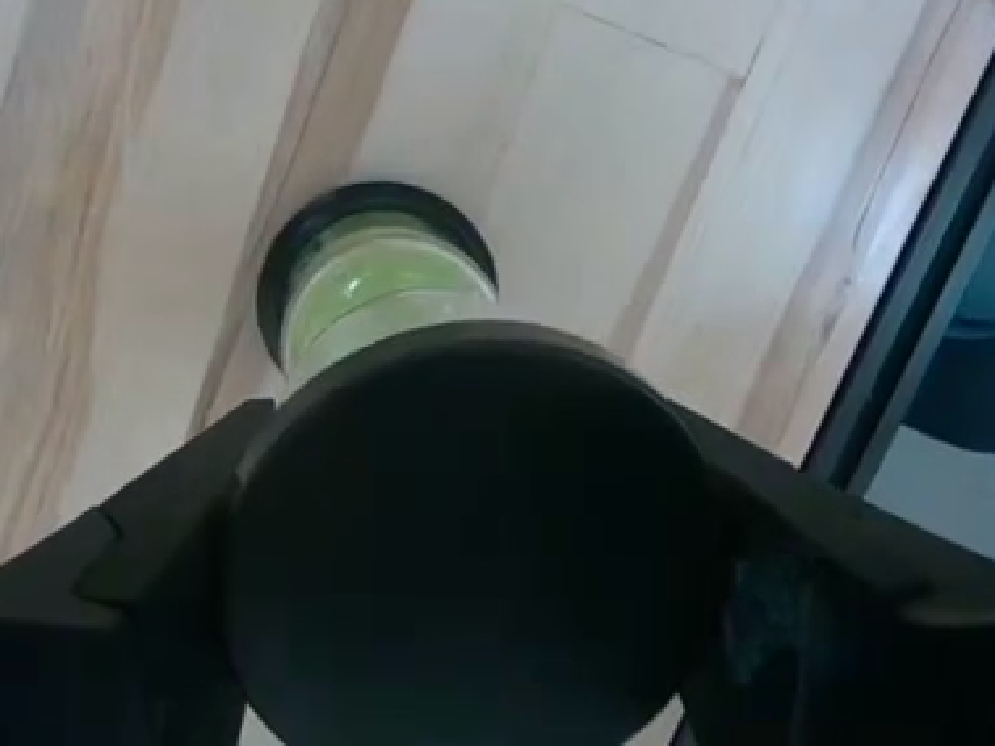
Work out how far the gripper fingertips are from the black roll located at (458, 524). Answer in millimeters. Roughly is fine. Number only.

34

